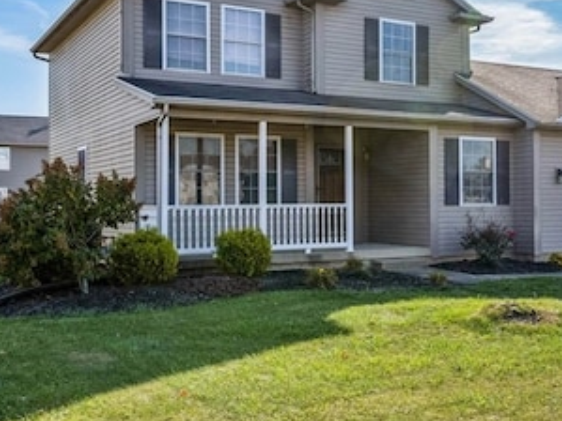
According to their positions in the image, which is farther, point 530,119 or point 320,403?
point 530,119

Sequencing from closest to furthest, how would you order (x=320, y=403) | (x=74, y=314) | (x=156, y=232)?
1. (x=320, y=403)
2. (x=74, y=314)
3. (x=156, y=232)

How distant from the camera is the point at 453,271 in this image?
13.3 m

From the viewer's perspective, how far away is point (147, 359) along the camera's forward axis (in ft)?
22.2

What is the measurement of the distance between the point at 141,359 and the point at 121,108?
343 inches

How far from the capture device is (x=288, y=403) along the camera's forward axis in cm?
532

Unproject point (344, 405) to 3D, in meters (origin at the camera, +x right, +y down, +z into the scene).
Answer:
(0.46, 1.37, 5.25)

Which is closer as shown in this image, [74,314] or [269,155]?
[74,314]

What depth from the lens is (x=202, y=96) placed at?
1304 cm

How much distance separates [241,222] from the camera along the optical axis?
44.3 ft

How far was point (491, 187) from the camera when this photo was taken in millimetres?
15233

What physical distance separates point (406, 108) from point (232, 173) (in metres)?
3.77

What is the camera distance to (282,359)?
21.6ft

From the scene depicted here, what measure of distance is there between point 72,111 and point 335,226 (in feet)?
26.6

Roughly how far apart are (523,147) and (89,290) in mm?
9028

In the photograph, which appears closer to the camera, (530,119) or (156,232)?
(156,232)

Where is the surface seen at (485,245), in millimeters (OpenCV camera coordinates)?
(3964, 675, 14049)

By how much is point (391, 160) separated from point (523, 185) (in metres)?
2.87

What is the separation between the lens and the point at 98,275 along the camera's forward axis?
439 inches

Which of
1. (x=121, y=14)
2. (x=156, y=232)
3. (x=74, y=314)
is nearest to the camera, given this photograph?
(x=74, y=314)

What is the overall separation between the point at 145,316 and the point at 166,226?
3735 mm

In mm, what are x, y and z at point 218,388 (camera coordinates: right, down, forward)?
(-451, 1332, 5730)

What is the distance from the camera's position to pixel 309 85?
15.3 m
